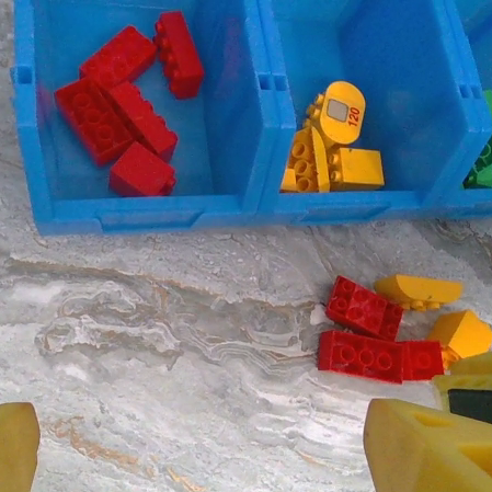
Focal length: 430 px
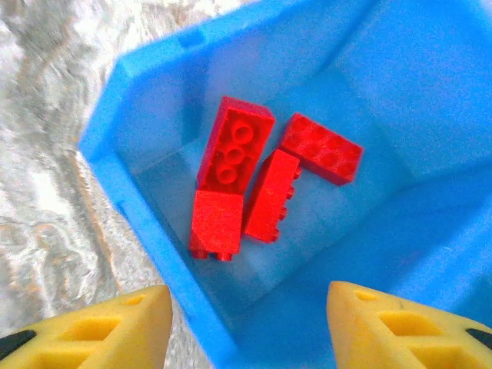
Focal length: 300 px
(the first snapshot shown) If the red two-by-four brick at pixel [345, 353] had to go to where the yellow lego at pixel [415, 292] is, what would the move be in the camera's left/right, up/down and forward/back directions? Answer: right by 0.061 m, up by 0.047 m, forward by 0.010 m
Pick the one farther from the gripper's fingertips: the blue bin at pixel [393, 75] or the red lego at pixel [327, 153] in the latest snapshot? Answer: the blue bin
